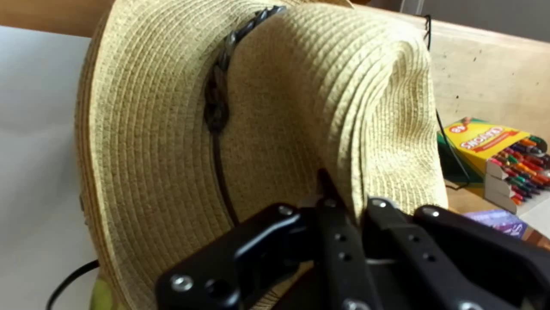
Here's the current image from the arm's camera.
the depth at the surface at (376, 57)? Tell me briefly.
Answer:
From the viewpoint of this photo, the surface at (376, 57) is 5.6 in away.
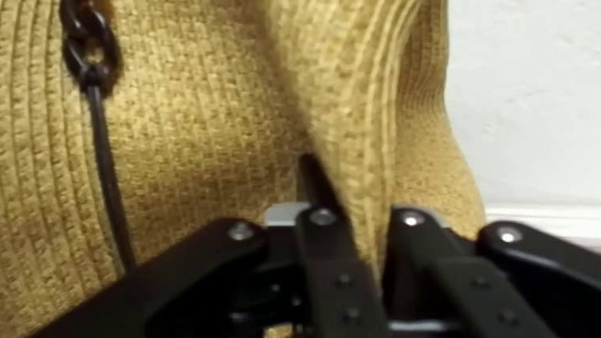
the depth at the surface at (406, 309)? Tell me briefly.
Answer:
From the viewpoint of this photo, the surface at (406, 309) is 4.8 in away.
